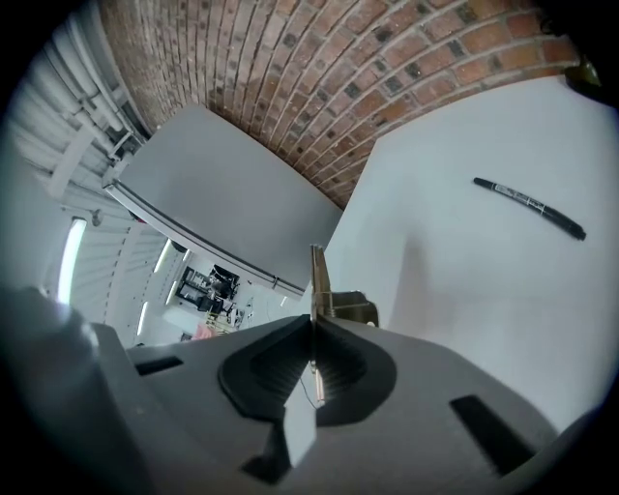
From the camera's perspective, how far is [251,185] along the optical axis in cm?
56.8

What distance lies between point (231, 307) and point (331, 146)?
5134 millimetres

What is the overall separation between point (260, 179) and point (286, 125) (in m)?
0.26

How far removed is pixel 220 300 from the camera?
4.23m

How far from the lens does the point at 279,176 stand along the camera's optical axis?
0.62 metres

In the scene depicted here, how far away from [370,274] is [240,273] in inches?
19.92

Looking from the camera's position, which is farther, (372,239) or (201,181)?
(201,181)

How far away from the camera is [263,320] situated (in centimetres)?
209.5

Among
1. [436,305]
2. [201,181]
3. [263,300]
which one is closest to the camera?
[436,305]

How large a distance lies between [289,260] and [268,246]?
0.386 ft

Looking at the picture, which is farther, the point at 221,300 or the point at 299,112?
the point at 221,300

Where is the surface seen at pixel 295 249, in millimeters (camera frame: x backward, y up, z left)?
(-670, -27, 76)

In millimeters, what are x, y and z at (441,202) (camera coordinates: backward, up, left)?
(-159, 58, -179)

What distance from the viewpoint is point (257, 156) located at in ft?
1.87

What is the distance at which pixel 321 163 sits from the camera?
643 mm

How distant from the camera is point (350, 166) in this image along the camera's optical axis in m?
0.58

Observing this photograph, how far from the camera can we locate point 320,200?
0.74 metres
